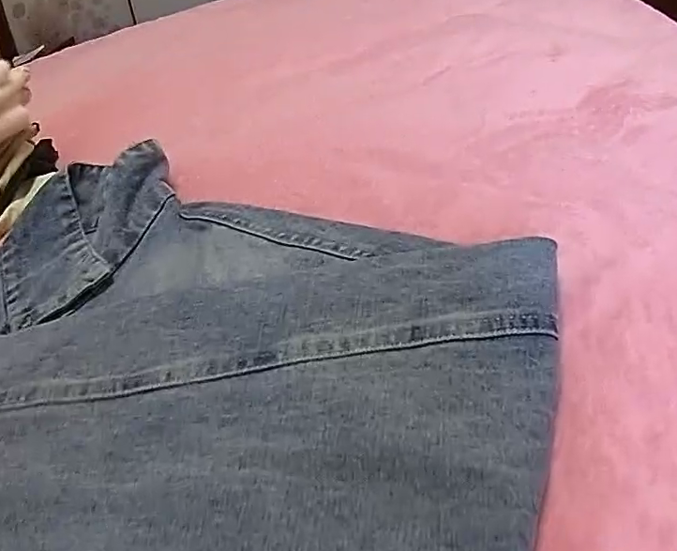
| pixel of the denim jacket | (206, 446) |
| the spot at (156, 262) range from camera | 356 mm |
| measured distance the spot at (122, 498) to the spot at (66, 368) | 105 mm |
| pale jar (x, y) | can't see any pale jar |
